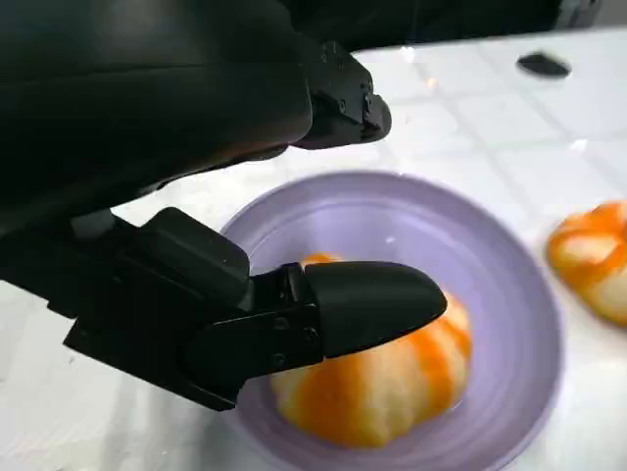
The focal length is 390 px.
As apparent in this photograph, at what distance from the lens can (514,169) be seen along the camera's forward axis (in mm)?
319

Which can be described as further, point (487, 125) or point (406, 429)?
point (487, 125)

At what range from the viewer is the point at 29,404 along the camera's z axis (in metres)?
0.20

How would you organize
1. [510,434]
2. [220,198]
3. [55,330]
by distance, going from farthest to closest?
[220,198] > [55,330] > [510,434]

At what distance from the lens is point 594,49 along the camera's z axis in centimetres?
46.1

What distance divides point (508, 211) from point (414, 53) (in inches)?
10.35

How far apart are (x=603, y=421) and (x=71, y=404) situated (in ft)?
0.89

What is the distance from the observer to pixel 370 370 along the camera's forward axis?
0.557 feet

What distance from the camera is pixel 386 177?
0.882 feet

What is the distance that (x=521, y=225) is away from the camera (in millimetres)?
278

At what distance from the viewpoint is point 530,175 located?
12.38 inches

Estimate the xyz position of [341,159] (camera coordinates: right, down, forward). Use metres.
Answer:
(0.019, -0.066, 0.329)

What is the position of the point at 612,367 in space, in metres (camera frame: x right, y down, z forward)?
(0.161, 0.072, 0.209)

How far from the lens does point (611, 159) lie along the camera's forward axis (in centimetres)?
32.7

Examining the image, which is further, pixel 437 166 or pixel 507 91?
pixel 507 91

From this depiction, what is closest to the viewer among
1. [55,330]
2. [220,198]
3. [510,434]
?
[510,434]

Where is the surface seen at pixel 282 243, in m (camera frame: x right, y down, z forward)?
(-0.024, 0.004, 0.255)

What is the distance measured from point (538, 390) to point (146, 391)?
0.20 m

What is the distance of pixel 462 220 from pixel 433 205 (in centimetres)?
2.2

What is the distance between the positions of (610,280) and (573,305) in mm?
27

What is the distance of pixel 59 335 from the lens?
223 millimetres

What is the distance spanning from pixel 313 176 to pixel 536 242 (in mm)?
162

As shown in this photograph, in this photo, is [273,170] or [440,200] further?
[273,170]
